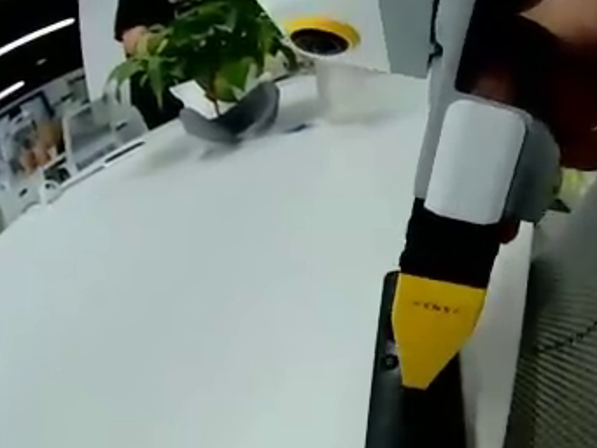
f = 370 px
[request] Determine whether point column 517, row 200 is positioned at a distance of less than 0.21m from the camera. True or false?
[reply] true
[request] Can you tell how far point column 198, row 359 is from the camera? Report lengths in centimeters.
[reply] 19.6
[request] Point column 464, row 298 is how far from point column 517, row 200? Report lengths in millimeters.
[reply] 32
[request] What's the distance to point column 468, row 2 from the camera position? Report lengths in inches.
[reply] 2.9
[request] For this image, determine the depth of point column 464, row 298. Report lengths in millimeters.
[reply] 94
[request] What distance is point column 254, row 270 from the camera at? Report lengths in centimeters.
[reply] 26.0
